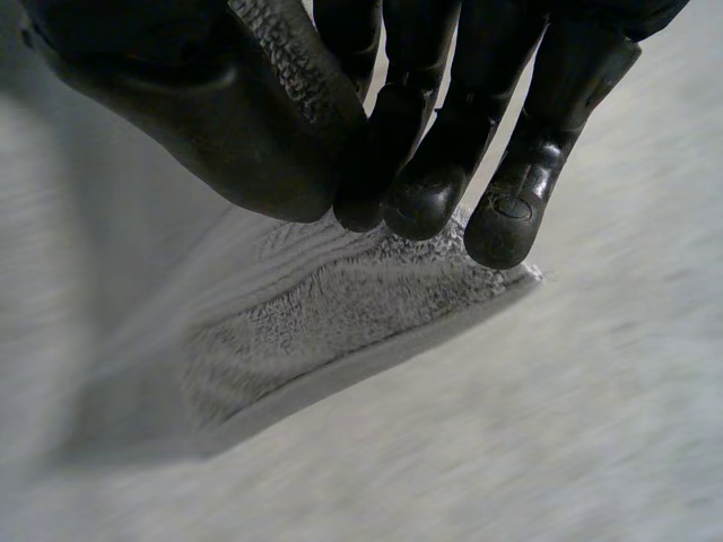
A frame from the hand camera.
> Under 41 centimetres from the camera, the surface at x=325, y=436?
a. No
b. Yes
a
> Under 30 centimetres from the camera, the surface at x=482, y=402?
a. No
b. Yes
a
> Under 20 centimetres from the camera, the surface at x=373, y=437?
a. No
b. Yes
a
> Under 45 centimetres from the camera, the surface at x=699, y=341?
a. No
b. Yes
a
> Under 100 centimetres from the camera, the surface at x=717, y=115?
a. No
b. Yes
b
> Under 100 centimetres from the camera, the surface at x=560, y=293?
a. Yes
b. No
a
